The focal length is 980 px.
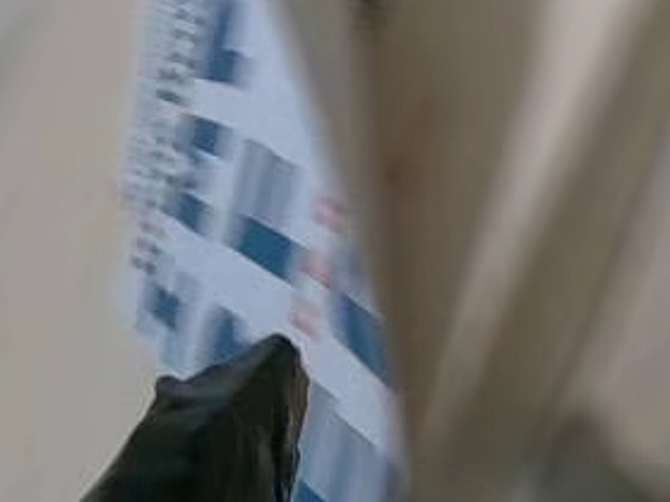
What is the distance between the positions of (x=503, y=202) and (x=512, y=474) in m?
0.039

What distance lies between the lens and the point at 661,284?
4.92 inches

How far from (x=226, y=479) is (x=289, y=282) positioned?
0.084 metres

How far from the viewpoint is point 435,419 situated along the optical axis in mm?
139

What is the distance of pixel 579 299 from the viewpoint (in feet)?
0.451

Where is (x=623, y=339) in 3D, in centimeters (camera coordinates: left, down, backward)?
(-3.8, 1.2, -12.6)

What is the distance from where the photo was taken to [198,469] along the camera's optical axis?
0.080m

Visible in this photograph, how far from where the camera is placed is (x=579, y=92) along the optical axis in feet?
0.449

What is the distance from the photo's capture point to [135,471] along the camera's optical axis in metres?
0.081

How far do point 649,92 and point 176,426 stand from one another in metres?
0.085

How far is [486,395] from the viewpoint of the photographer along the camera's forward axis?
0.450 ft

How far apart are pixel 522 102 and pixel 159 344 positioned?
0.114 metres

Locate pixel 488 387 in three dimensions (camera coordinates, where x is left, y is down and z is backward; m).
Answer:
(-0.022, 0.019, -0.137)

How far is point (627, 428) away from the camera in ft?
0.409

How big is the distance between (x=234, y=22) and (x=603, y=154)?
10.5 cm

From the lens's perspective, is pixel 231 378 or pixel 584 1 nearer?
pixel 231 378

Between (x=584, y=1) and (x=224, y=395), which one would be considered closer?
(x=224, y=395)

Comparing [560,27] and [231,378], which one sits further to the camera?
[560,27]

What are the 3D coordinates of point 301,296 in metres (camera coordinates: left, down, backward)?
(0.005, 0.007, -0.155)

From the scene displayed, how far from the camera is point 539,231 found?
0.136 metres

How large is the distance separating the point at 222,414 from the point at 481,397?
58 millimetres
